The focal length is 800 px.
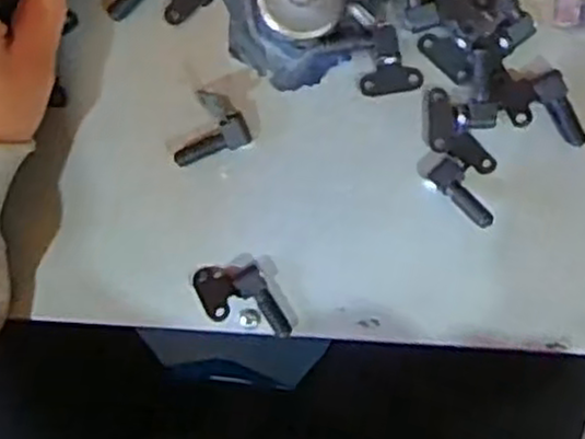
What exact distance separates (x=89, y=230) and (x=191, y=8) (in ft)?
0.370

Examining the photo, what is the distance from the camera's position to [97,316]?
0.375m

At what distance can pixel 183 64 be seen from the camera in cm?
36.9

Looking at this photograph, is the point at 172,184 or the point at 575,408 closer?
the point at 172,184

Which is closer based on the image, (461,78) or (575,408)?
(461,78)

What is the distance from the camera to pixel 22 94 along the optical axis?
326mm

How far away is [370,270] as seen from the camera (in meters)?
0.376

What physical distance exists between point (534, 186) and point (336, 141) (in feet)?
0.306

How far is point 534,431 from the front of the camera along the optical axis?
56.9 centimetres

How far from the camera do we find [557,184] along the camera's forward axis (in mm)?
371

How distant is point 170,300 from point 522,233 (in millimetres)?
167

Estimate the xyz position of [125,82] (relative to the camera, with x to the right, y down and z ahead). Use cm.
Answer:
(-7.7, -6.3, 36.9)

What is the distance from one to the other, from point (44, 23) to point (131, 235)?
0.101 m

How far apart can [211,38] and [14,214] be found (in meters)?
0.120

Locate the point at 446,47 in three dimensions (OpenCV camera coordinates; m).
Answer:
(0.071, -0.079, 0.368)

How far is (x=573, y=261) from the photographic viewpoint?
37.4cm

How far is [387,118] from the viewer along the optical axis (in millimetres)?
371

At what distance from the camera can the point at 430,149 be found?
37.1cm

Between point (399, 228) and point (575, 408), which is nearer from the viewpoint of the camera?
point (399, 228)

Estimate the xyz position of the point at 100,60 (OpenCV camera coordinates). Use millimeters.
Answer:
(-89, -73, 368)

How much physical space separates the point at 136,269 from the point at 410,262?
0.128 meters
